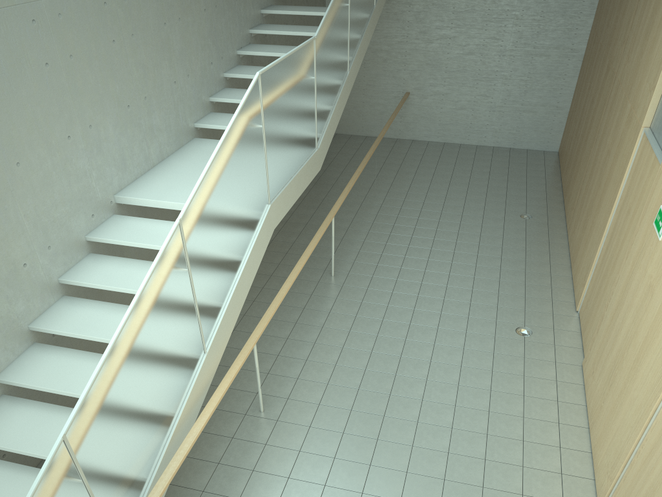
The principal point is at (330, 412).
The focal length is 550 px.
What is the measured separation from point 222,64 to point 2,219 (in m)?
4.13

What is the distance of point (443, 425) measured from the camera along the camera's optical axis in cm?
517

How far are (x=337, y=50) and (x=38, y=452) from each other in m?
5.23

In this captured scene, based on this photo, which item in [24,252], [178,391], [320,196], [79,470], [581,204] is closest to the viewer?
[79,470]

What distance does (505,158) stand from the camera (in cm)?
1045

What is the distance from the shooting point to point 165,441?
147 inches

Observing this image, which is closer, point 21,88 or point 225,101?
point 21,88

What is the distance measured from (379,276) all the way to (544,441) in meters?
3.28

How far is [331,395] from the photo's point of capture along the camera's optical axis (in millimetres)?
5477

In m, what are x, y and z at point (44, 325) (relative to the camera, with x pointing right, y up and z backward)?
(-2.30, 0.70, -4.41)

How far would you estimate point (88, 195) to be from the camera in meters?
4.83

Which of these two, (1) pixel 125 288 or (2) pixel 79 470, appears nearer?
(2) pixel 79 470

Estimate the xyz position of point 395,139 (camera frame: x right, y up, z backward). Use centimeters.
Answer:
(134, 562, -1130)

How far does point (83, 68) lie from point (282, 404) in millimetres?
3272

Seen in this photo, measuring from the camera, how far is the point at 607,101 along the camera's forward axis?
696 cm

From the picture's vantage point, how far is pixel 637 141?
5.28 metres

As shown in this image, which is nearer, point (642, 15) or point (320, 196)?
point (642, 15)

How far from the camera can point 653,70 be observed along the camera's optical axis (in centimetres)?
515

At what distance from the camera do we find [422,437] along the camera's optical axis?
505 cm

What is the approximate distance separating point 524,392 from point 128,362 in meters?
3.90

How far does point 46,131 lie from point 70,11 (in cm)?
95

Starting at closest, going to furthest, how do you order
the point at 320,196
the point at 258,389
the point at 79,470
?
the point at 79,470 → the point at 258,389 → the point at 320,196

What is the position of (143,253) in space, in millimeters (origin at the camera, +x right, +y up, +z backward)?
(-1986, 1688, -5809)
